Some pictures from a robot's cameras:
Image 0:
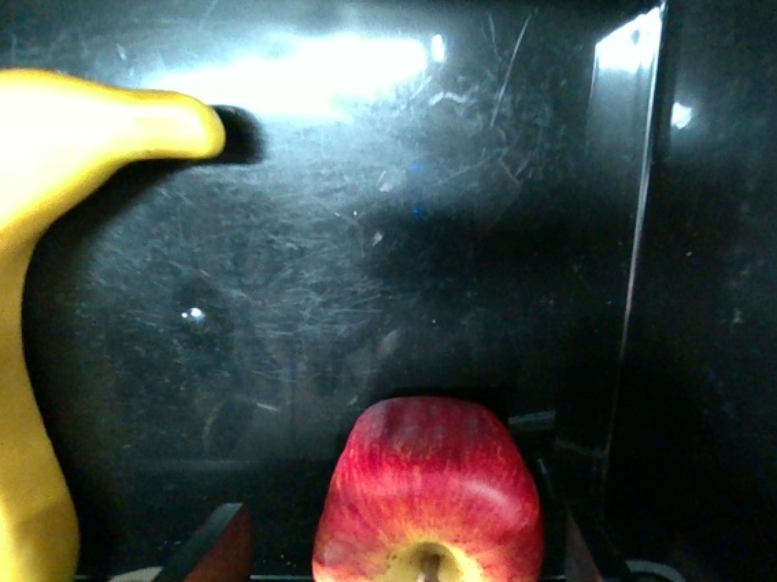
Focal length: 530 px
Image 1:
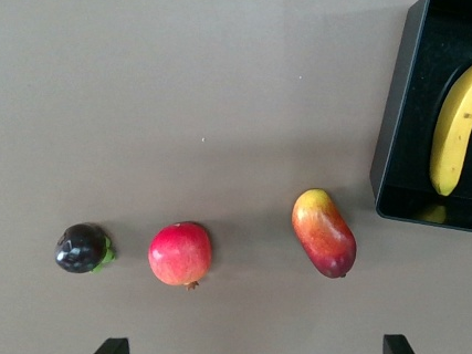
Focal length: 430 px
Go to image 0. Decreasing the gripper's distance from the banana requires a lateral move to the left.
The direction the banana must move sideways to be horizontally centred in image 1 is left.
